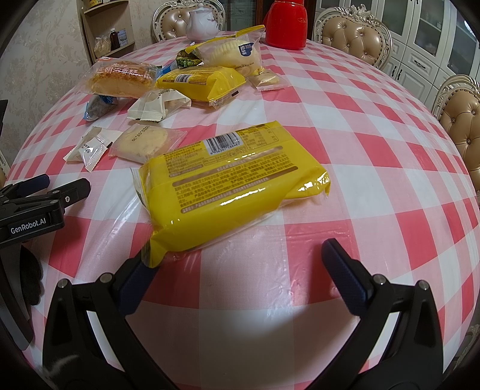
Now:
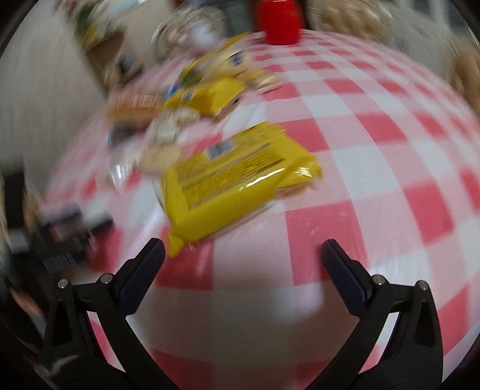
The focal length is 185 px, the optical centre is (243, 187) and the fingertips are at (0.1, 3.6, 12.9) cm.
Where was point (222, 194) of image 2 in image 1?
[225, 199]
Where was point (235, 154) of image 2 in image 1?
[241, 152]
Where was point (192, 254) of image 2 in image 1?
[175, 264]
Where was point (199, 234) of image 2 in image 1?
[188, 243]
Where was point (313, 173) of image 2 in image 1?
[322, 187]
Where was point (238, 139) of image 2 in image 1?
[244, 136]
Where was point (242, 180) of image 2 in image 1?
[249, 185]
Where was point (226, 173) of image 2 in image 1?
[230, 174]
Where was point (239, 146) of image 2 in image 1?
[246, 144]
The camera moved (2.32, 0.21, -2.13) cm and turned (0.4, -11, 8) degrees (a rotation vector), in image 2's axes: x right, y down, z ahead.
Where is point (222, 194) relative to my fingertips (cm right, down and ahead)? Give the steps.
Match in image 1: (225, 199)
Lens distortion: small
Corrected for the turn = (225, 199) rotated by (-0.4, 11, -8) degrees = (262, 200)
Shift in x = 262 - 222 = 40 px
Pixels from centre = 262 - 243 = 19 px
Depth = (focal length × move right - pixels from centre × move ahead) / shift = (185 × 2.32 - 19 × (-2.13)) / 40 = (429.2 - (-40.47)) / 40 = 469.67 / 40 = 11.7 cm
Right of the camera = (x - centre x) × depth / focal length = (222 - 243) × 11.7 / 185 = -1.3 cm
Down from the camera = (y - centre y) × depth / focal length = (194 - 187) × 11.7 / 185 = 0.4 cm
From the fingertips = (right, down, depth) - fingertips = (-1.3, 0.4, 11.7) - (0.1, 3.6, 12.9) = (-1.4, -3.2, -1.2) cm
Between the fingers? no
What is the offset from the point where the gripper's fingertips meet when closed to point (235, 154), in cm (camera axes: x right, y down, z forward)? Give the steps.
Match in image 1: (241, 152)
Lens distortion: small
Corrected for the turn = (241, 152) rotated by (-0.4, 11, -8) degrees = (272, 151)
Shift in x = 272 - 235 = 37 px
Pixels from centre = 272 - 243 = 29 px
Depth = (focal length × move right - pixels from centre × move ahead) / shift = (185 × 2.32 - 29 × (-2.13)) / 37 = (429.2 - (-61.77)) / 37 = 490.97 / 37 = 13.3 cm
Right of the camera = (x - centre x) × depth / focal length = (235 - 243) × 13.3 / 185 = -0.6 cm
Down from the camera = (y - centre y) × depth / focal length = (154 - 187) × 13.3 / 185 = -2.4 cm
From the fingertips = (right, down, depth) - fingertips = (-0.6, -2.4, 13.3) - (0.1, 3.6, 12.9) = (-0.7, -6.0, 0.4) cm
Between the fingers? no
